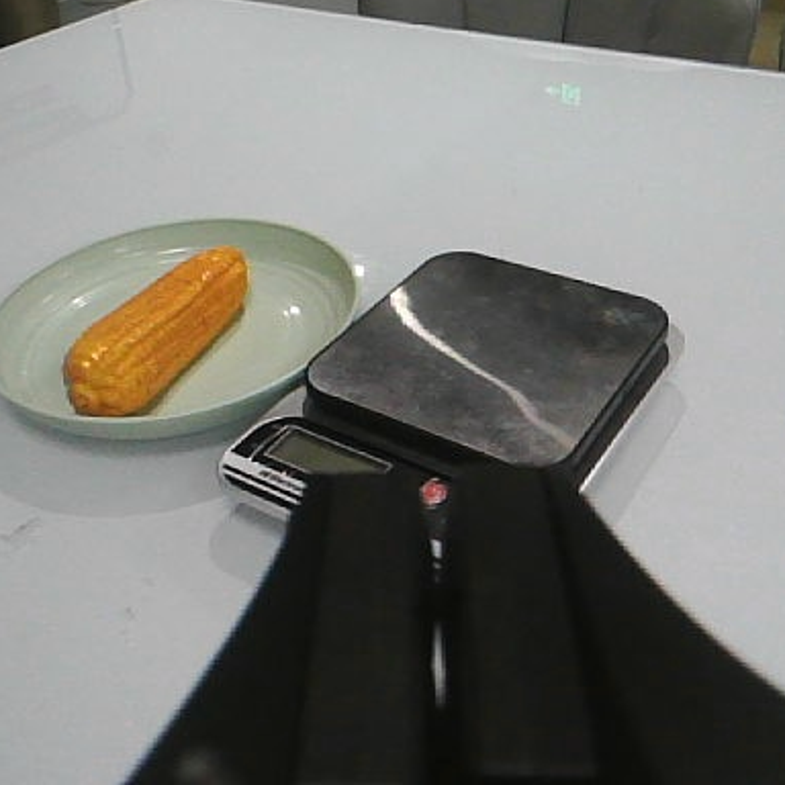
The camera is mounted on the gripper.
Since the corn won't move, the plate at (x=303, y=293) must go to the left in the image to meet it.
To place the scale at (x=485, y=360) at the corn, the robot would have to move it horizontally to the left in the image.
